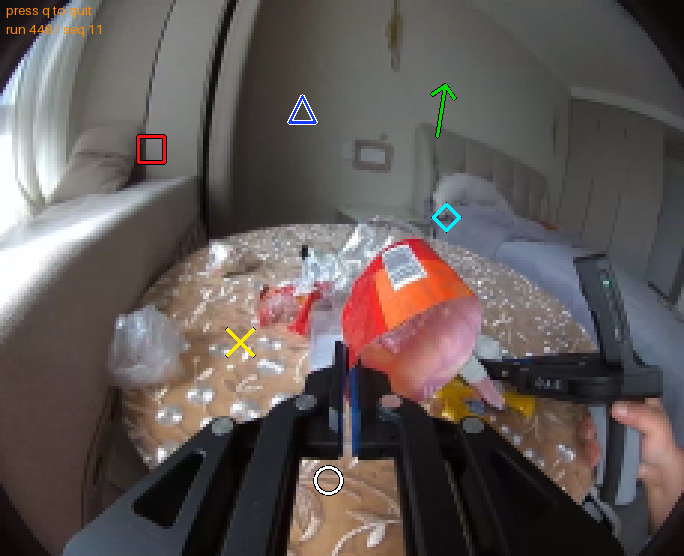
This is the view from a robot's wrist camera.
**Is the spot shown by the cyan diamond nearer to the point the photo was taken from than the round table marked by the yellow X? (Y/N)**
N

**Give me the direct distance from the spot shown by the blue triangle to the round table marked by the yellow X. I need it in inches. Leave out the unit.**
55.2

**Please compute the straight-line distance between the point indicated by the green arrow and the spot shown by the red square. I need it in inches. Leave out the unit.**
72.3

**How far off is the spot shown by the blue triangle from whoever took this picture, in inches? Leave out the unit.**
47.1

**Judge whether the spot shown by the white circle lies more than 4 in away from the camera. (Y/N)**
Y

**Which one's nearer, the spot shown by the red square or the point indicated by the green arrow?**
spot shown by the red square

